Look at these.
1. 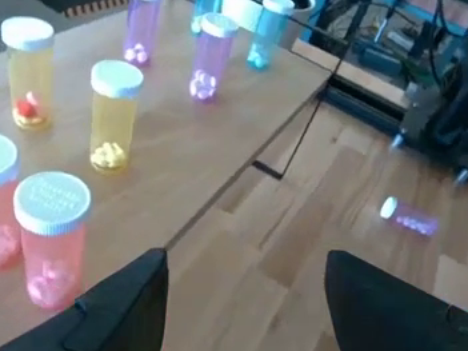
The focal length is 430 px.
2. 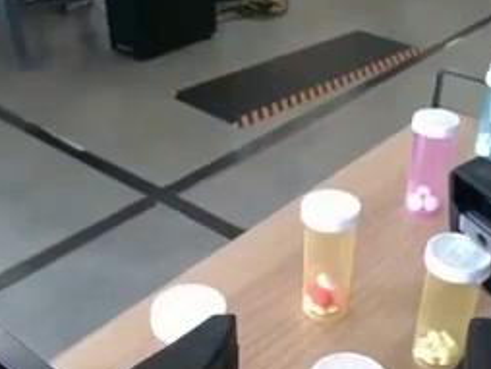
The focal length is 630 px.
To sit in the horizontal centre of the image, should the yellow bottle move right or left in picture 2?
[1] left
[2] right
[1]
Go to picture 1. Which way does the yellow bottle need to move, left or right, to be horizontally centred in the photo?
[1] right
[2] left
[1]
